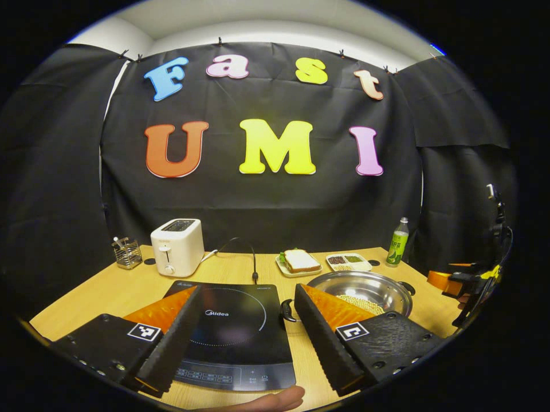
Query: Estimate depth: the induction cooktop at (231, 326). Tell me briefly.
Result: The induction cooktop at (231, 326) sits 251 mm from the camera.
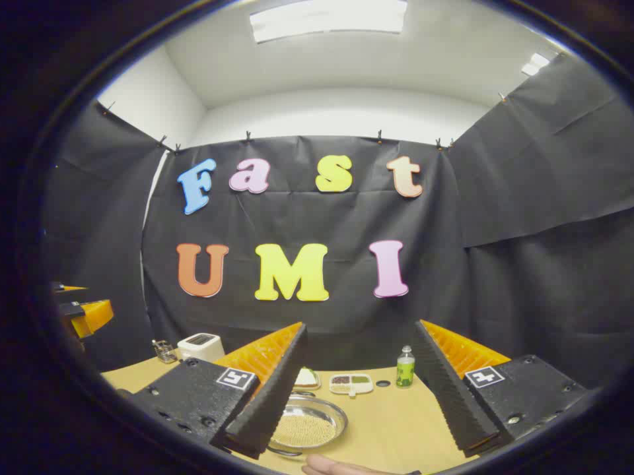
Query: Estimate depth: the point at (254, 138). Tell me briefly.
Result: The point at (254, 138) sits 1253 mm from the camera.
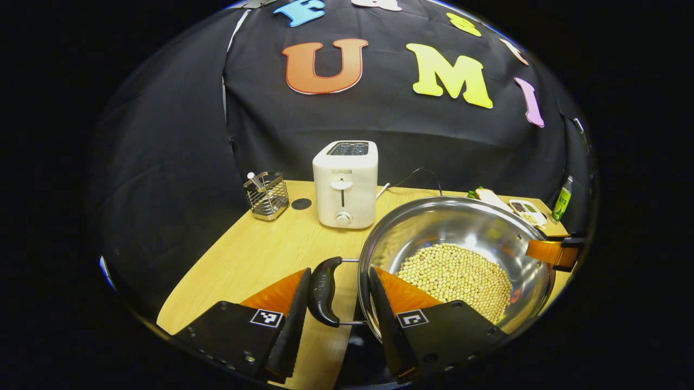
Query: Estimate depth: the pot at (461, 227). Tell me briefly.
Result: The pot at (461, 227) sits 231 mm from the camera.
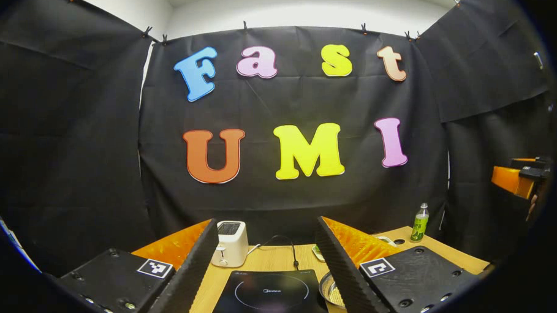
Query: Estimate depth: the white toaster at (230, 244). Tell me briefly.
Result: The white toaster at (230, 244) sits 576 mm from the camera.
